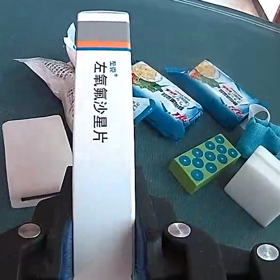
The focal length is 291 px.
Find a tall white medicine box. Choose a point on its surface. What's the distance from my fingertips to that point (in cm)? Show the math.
Where the fingertips would meet: pixel (106, 174), depth ≈ 13.1 cm
Tall white medicine box: pixel (103, 145), depth ≈ 9.7 cm
Ahead = object depth - fingertip depth = 9.7 - 13.1 = -3.4 cm
Right of the fingertips ≈ -0.1 cm
Down from the fingertips ≈ -1.9 cm
Distance = sqrt(ahead^2 + right^2 + down^2) = sqrt((-3.4)^2 + (-0.1)^2 + (-1.9)^2) = 3.9 cm
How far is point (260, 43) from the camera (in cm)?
43.3
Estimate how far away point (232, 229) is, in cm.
19.2
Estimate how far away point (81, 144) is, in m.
0.10
